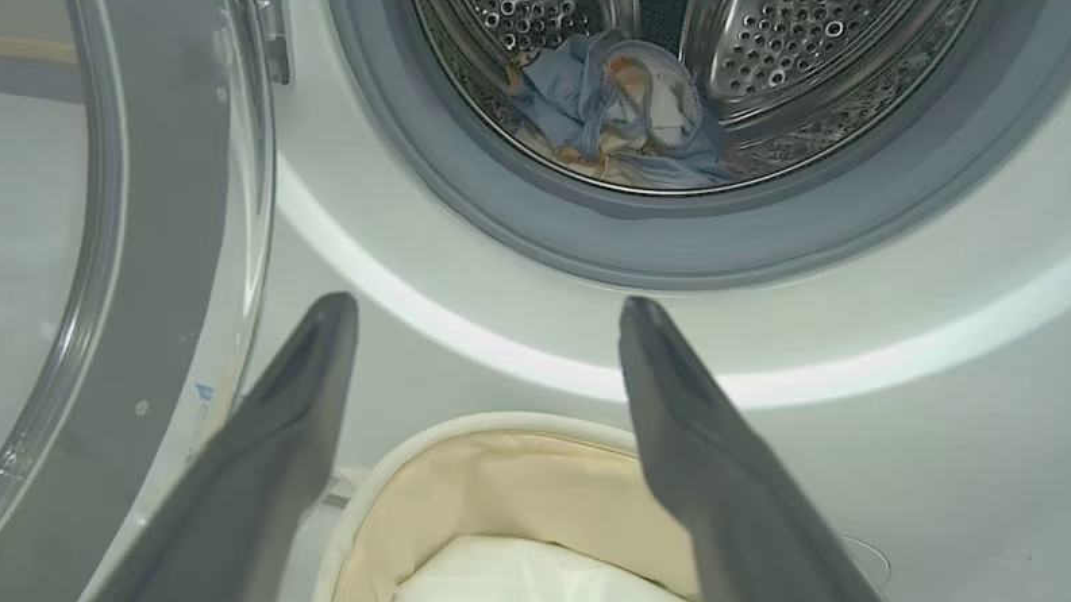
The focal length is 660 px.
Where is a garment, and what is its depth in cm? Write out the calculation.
Location: (605, 93)
Edge pixels: (522, 72), (728, 150)
Size in pixels = √((728 - 522)² + (150 - 72)²) = 220 px
Real size ≈ 15.6 cm
Depth = focal length · real size / size in pixels = 660 · 15.6 / 220 = 46.8 cm
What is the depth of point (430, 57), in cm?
36.1
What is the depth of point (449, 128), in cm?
37.0
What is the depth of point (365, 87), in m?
0.327
